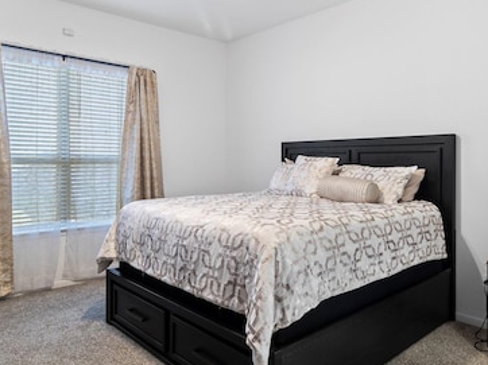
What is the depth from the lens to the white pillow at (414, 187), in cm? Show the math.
Edge pixels: (422, 168), (404, 202)
Real span across the line of sight ≈ 30.2 cm
Span in pixels = √((422 − 404)² + (202 − 168)²) = 38 px
Focal length ≈ 390 px
Distance from the camera = focal length × real span / span in pixels = 390 × 30.2 / 38 = 309.9 cm
